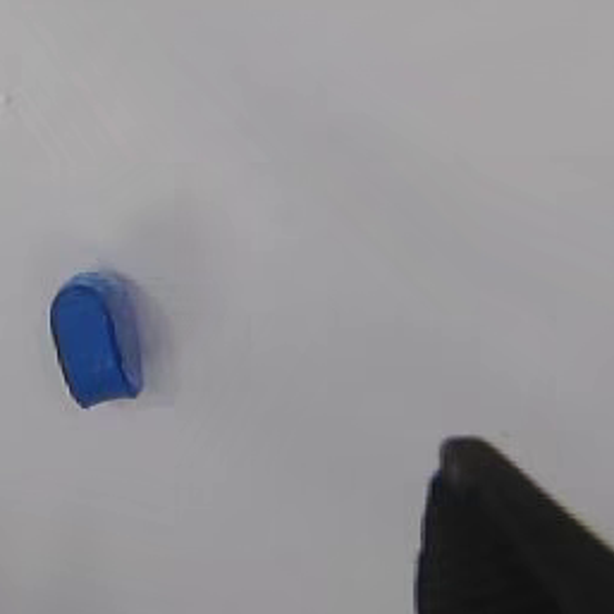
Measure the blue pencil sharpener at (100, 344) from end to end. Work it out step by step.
Actual span ≈ 3.9 cm
Edge pixels: (83, 272), (113, 400)
Span in pixels = √((113 - 83)² + (400 - 272)²) = 131 px
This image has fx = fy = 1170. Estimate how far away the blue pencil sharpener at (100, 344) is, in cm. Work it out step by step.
Depth = focal length × actual span / span in pixels = 1170 × 3.9 / 131 = 34.8 cm
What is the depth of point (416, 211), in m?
0.36
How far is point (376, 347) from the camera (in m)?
0.36
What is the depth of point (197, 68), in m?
0.37
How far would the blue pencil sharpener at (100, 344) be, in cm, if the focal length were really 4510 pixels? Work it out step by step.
Depth = focal length × actual span / span in pixels = 4510 × 3.9 / 131 = 134.3 cm
